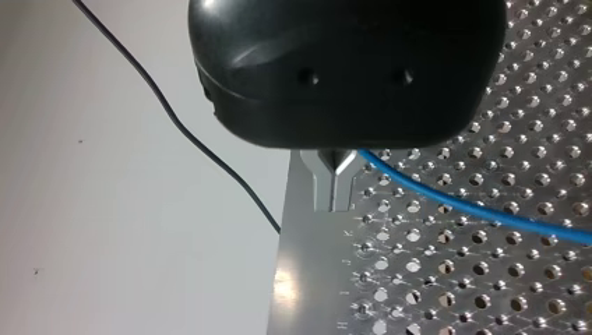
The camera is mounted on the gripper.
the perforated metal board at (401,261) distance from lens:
27.7 centimetres.
